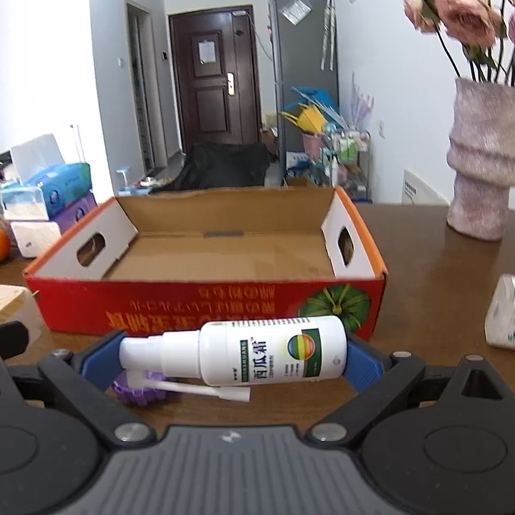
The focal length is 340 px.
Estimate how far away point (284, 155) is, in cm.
292.3
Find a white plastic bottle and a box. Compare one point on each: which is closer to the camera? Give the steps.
White plastic bottle: at (289, 349), depth ≈ 11.8 cm
Box: at (154, 264), depth ≈ 42.9 cm
Comparison: 11.8 < 42.9
Closer to the camera: white plastic bottle
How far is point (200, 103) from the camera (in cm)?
437.2
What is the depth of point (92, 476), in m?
0.042
